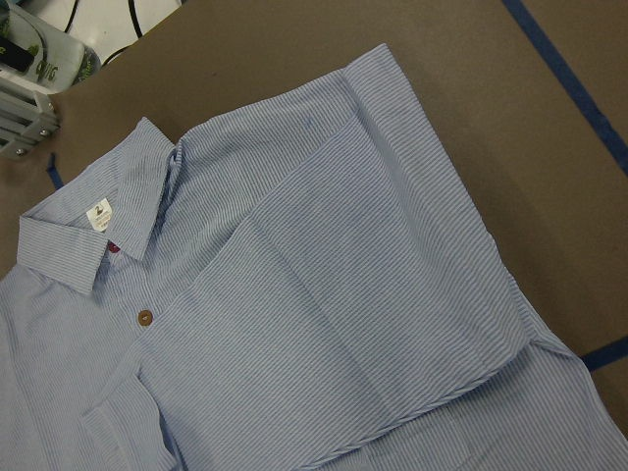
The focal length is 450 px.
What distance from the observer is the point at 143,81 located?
0.410 meters

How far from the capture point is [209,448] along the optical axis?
1.094ft

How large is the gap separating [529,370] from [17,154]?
473 millimetres

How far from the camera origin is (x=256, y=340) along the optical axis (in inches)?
13.16

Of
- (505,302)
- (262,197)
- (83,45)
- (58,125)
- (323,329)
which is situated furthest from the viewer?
(83,45)

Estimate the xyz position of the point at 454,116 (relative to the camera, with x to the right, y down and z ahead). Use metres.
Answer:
(0.097, -0.082, 0.315)

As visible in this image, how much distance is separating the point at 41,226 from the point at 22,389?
5.86 inches

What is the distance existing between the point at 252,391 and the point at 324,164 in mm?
174

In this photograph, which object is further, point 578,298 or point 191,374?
point 191,374

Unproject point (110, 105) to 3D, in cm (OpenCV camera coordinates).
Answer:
(-18.9, -11.9, 41.8)

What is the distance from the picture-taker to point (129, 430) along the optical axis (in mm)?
359

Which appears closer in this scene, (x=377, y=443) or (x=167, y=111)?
(x=377, y=443)

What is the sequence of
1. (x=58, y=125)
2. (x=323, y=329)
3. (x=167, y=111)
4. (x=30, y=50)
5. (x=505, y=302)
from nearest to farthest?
(x=505, y=302) < (x=323, y=329) < (x=167, y=111) < (x=58, y=125) < (x=30, y=50)

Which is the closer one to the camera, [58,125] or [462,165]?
[462,165]

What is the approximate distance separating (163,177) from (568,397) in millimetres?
328

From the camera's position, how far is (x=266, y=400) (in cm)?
32.4

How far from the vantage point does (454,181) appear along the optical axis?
288 mm

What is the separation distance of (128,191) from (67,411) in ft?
0.644

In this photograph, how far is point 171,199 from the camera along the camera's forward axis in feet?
1.252

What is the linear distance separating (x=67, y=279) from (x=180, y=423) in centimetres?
16.4

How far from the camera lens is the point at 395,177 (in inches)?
11.74

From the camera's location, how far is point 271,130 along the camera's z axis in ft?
1.157

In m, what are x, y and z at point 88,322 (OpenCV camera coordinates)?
(-0.196, 0.077, 0.393)
